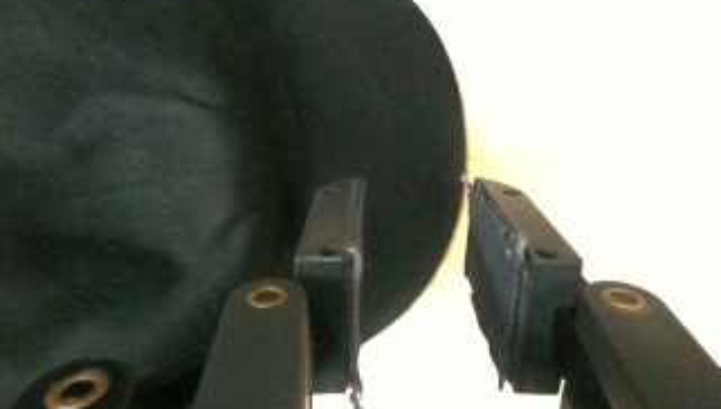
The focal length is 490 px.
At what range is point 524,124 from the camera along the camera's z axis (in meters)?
0.290

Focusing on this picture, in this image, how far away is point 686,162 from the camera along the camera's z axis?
0.271 m

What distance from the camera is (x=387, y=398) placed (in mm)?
305

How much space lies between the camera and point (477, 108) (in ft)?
0.970

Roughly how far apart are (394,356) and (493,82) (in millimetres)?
180

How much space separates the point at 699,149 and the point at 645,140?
29 mm

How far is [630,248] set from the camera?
0.274 meters

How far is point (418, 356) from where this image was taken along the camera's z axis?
0.303 meters

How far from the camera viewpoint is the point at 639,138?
10.86 inches

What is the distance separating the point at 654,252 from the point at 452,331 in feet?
0.405

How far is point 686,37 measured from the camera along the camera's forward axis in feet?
0.895

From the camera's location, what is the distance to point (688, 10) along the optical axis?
27.3 cm

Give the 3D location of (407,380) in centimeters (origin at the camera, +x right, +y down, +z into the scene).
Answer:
(2.9, 10.9, 30.3)

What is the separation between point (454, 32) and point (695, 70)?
138 mm

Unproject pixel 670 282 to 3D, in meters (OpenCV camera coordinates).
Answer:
(0.174, 0.043, 0.270)

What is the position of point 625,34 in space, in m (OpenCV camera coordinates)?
(0.154, -0.099, 0.279)

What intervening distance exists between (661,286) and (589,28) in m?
0.154

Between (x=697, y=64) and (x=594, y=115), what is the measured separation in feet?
0.205
